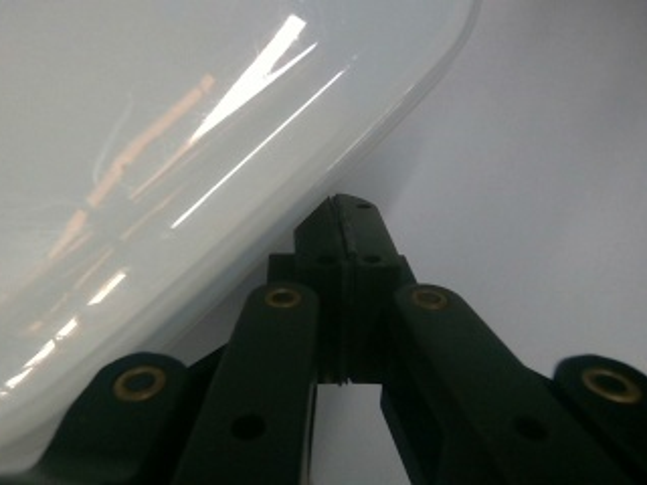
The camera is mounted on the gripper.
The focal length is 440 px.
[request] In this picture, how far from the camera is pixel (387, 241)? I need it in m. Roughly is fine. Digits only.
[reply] 0.09
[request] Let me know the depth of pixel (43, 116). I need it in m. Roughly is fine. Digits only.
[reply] 0.11
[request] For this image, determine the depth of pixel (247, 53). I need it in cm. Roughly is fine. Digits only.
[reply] 13
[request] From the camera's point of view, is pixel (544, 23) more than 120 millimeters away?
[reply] yes
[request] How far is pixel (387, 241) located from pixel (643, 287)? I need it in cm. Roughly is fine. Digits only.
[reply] 12
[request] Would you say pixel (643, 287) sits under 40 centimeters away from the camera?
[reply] yes
